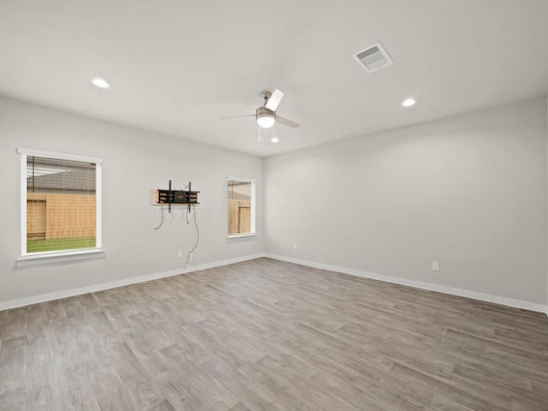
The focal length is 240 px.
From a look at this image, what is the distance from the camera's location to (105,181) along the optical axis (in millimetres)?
3775

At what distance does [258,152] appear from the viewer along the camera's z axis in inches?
227

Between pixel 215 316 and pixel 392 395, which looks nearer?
pixel 392 395

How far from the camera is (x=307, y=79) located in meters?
2.56

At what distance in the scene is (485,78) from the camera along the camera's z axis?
254cm

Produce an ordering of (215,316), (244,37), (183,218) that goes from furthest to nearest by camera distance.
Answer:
(183,218) > (215,316) > (244,37)

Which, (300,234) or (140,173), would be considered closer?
(140,173)

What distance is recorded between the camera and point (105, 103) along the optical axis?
315 centimetres

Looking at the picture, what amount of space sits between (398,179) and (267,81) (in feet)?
9.27

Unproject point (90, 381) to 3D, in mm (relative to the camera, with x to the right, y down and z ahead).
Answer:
(-1349, 1292, 1758)

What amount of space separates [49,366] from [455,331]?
3727 millimetres

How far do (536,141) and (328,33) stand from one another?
123 inches

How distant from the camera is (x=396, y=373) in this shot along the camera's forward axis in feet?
6.09

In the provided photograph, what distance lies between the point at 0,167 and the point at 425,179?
5.87m

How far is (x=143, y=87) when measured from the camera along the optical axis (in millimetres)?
2737

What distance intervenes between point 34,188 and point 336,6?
165 inches

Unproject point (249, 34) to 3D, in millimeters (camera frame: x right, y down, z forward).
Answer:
(-193, -1369, 1916)

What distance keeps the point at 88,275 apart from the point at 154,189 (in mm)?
1653

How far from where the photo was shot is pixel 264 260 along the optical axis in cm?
582

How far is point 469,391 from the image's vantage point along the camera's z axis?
1681 mm

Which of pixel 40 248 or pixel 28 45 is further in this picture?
pixel 40 248

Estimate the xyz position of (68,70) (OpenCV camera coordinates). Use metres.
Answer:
(-2.06, -1.36, 2.41)

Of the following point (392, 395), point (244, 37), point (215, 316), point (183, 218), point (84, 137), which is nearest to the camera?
point (392, 395)
